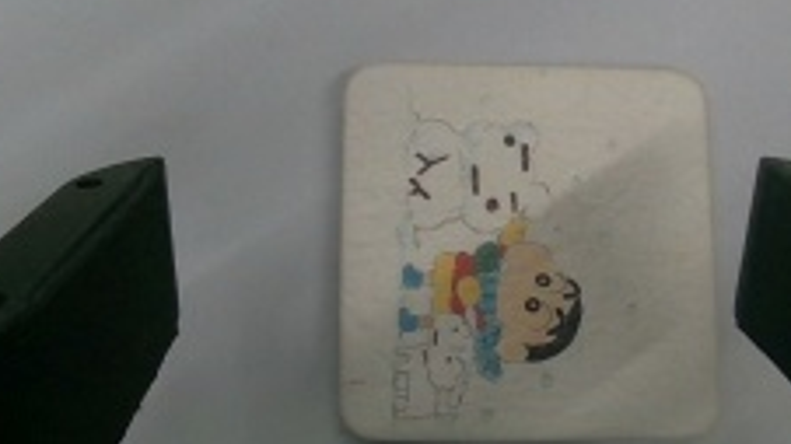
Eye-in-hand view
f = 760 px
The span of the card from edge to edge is 0.06 metres.
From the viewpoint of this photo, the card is 0.12 metres away.
